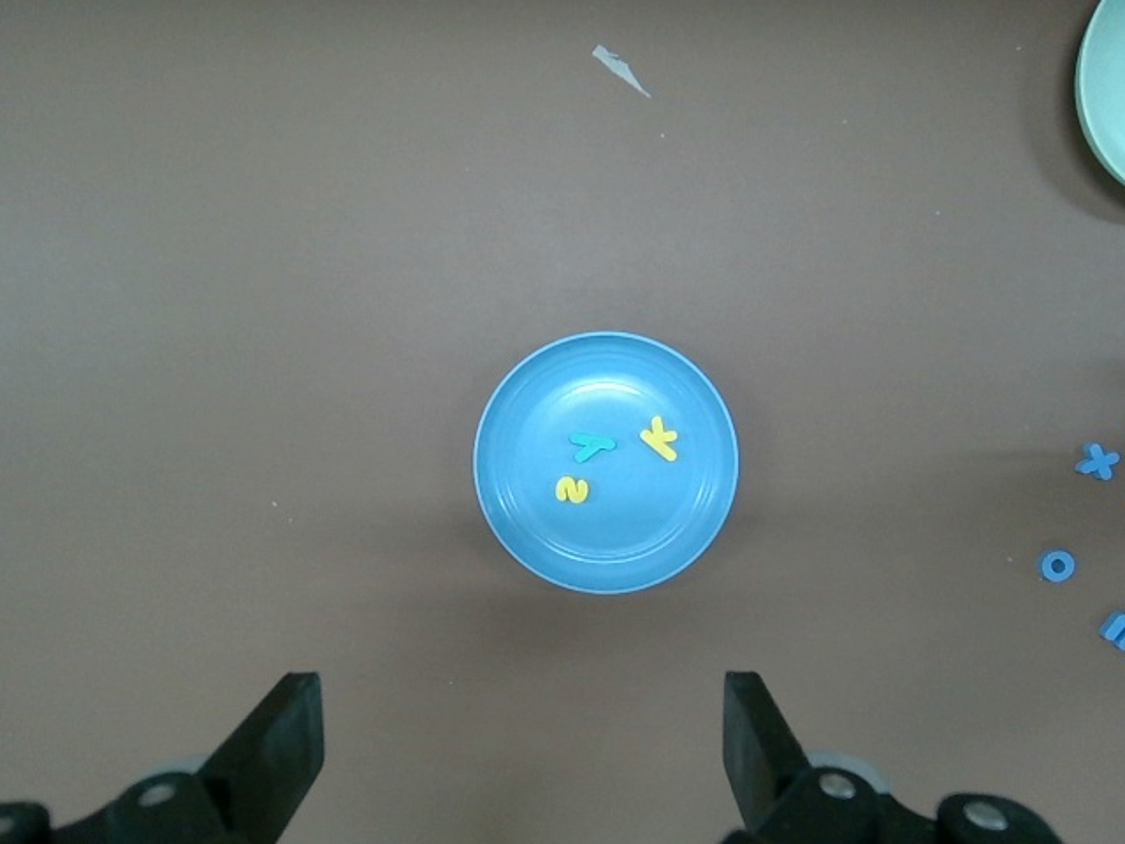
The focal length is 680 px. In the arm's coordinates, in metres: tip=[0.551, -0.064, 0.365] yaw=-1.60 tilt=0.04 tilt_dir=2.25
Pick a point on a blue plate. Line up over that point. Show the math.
Blue plate: at (528, 512)
Spot straight below the gripper: (570, 455)
Error right in the image ≈ -0.034 m
Error up in the image ≈ -0.044 m
Image right, in the arm's axes = (cos(yaw), sin(yaw)) = (cos(-1.60), sin(-1.60)) = (-0.029, -1.000)
Image up, in the arm's axes = (-sin(yaw), cos(yaw)) = (1.000, -0.029)
Move = error right × image right + error up × image up = -0.034 × (-0.029, -1.000) + (-0.044) × (1.000, -0.029) = (-0.043, 0.035) m
Target = tip + move = (0.551, -0.064) + (-0.043, 0.035) = (0.508, -0.029) m
Length of the move = √((-0.043)² + 0.035²) = 0.055 m
Lined up already (within 0.02 m)? 0.055 ≥ 0.02, so no
